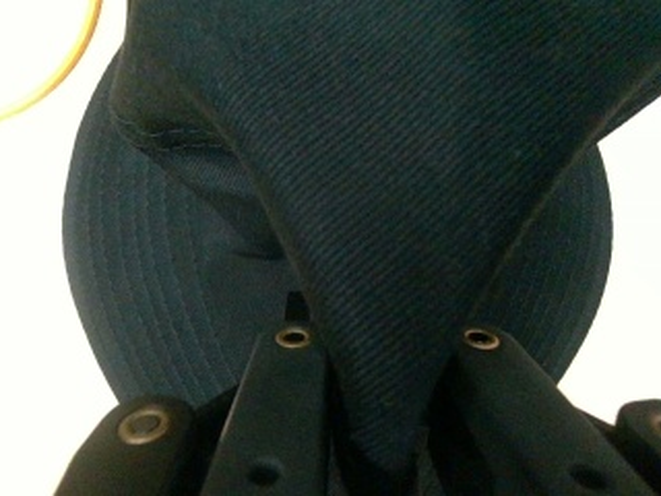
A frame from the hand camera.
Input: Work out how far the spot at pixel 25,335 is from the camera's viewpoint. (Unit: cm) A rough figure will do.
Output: About 24 cm.
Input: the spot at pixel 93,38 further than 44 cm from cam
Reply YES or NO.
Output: NO.
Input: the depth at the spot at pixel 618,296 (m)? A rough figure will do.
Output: About 0.25 m.
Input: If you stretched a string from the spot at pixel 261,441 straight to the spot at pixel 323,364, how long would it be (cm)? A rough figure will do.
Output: About 2 cm.
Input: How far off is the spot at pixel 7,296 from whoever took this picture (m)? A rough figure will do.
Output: About 0.24 m.
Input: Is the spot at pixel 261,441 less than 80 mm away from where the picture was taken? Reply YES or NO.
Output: YES.
